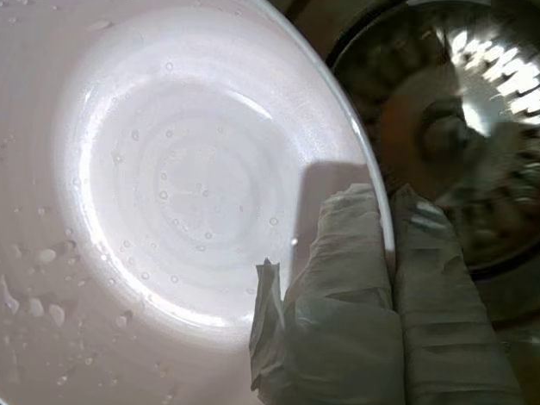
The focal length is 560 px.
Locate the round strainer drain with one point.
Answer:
(472, 127)

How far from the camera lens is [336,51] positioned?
0.17 metres

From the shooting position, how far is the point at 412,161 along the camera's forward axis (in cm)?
16.7

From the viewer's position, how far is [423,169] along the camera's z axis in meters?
0.17

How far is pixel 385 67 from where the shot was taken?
16.3 cm

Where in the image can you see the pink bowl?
[118,188]
